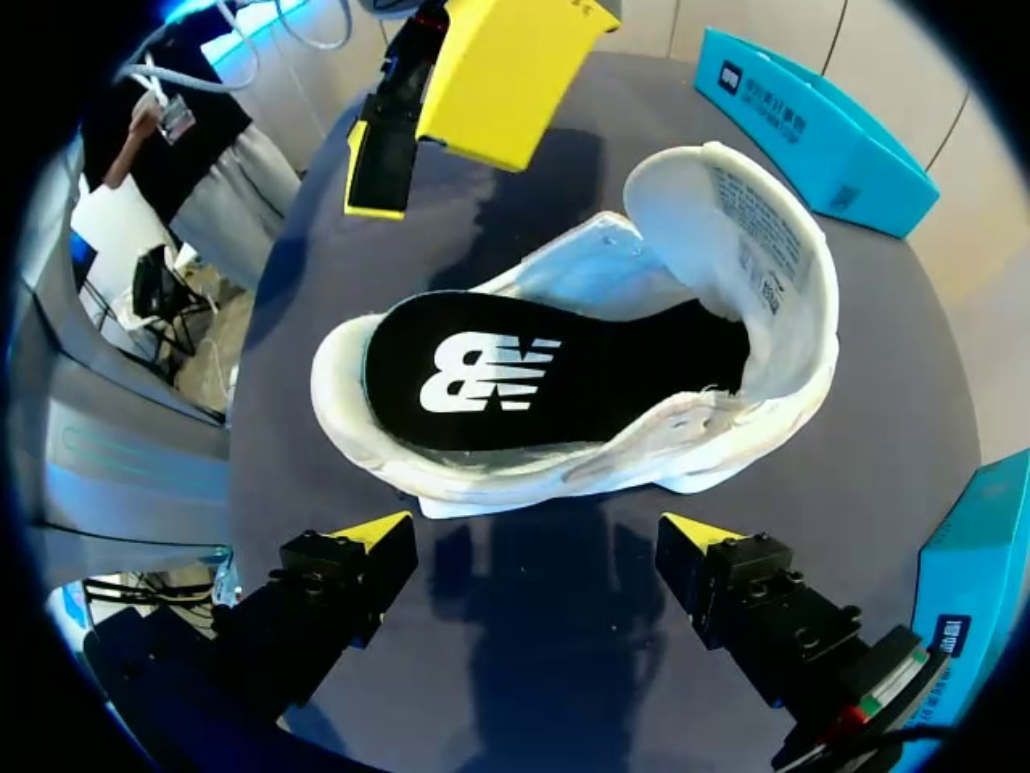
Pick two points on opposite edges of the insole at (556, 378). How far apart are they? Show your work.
Physical span ≈ 5.5 cm
Edges: (556, 310), (556, 442)
Span in the image = 442 - 310 = 132 px
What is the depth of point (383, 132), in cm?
7.5
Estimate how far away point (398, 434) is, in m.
0.105
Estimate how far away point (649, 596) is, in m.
0.169
